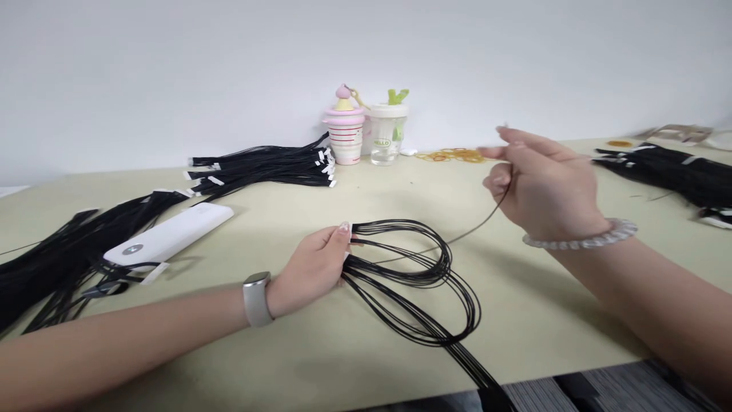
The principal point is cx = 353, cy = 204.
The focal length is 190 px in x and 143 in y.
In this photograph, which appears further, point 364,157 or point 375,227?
point 364,157

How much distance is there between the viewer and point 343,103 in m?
0.421

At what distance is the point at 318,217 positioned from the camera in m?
0.326

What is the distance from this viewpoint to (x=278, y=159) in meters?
0.492

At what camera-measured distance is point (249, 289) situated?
164 millimetres

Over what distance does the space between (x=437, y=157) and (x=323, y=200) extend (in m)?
0.400

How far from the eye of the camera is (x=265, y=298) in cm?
16.1

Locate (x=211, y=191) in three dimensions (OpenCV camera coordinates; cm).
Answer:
(-31.0, -3.8, 41.0)

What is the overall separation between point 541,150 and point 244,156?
582 millimetres

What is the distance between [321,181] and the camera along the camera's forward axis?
43.6cm

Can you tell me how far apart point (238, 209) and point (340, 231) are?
9.84 inches

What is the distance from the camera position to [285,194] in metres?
0.395

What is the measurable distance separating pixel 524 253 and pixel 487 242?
4.6cm

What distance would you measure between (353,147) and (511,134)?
1.160 feet

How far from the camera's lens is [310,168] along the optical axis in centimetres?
45.9

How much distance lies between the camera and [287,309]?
166 millimetres

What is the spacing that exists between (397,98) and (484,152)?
332 mm

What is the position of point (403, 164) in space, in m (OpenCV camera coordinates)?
(0.142, -0.150, 0.529)

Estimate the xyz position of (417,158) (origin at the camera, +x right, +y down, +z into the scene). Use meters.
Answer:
(0.192, -0.183, 0.561)
